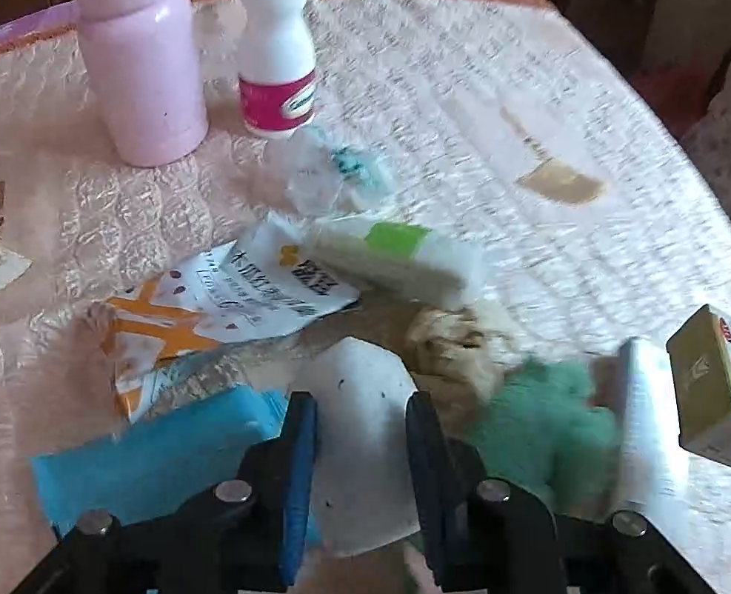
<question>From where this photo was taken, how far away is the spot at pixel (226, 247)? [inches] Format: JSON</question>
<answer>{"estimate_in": 8.8}</answer>
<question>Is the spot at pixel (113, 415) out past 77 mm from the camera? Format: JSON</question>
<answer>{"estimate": true}</answer>
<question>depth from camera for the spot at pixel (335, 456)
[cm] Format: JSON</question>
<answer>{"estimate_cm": 11.1}</answer>
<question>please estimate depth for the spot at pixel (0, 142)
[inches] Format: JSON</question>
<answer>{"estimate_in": 10.4}</answer>
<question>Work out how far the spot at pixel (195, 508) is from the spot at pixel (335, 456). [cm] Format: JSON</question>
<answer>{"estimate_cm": 4.7}</answer>
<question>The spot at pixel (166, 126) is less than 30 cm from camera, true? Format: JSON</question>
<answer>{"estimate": true}</answer>
